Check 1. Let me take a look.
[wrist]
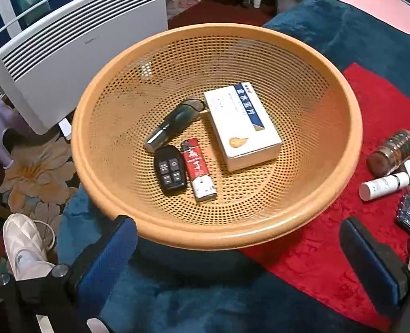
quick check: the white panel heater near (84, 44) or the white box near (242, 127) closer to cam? The white box
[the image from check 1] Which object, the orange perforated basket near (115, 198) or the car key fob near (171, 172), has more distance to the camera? The car key fob
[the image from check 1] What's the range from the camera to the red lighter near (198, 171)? 26.7 cm
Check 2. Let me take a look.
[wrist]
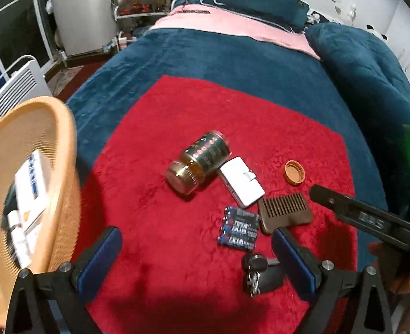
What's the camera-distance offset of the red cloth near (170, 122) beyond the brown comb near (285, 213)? 4.3 cm
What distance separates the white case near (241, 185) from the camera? 22.9 cm
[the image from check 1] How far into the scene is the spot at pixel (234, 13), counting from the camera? 136.9 cm
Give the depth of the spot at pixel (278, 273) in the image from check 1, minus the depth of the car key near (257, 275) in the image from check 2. 4.3 cm
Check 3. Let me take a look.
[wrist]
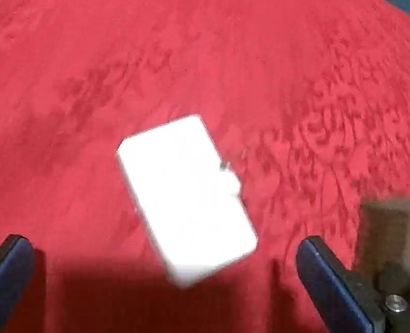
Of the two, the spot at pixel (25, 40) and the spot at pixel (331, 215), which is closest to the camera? The spot at pixel (25, 40)
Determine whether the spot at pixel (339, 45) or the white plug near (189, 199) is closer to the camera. The white plug near (189, 199)
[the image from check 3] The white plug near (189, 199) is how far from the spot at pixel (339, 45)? 14.7 cm
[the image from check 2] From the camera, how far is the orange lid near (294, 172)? 26.6 cm
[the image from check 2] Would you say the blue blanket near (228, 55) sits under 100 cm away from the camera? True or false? True
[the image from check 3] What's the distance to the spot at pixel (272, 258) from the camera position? 14.0 cm
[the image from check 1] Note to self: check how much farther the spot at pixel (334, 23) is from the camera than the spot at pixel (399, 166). 21.0 cm
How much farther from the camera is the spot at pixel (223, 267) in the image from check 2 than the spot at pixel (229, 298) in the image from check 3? 5.4 cm
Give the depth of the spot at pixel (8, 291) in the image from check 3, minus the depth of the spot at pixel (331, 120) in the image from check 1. -13.7 cm
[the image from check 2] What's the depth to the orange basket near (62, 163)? 9.9 cm
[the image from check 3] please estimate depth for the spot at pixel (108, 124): 13.3 cm
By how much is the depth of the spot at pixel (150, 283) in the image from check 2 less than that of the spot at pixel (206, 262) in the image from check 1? 7.3 cm
